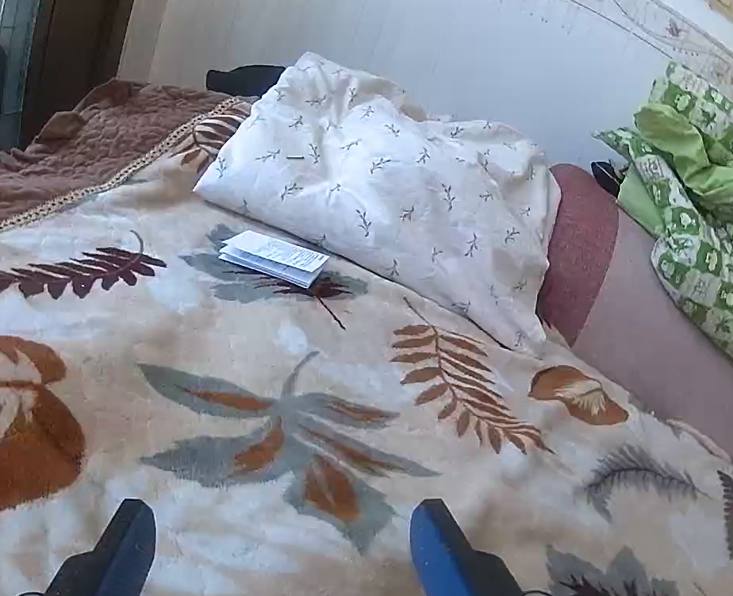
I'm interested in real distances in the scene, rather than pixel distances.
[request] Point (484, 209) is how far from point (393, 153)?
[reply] Around 11 cm
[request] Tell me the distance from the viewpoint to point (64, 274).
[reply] Around 30 cm
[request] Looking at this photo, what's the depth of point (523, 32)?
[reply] Around 75 cm
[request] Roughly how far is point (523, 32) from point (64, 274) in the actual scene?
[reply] Around 82 cm
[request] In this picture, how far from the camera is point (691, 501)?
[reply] Around 40 cm
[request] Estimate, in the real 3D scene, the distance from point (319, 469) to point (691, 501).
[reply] Around 43 cm
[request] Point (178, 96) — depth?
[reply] Around 55 cm
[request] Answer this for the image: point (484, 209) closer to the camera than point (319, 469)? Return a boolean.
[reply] False
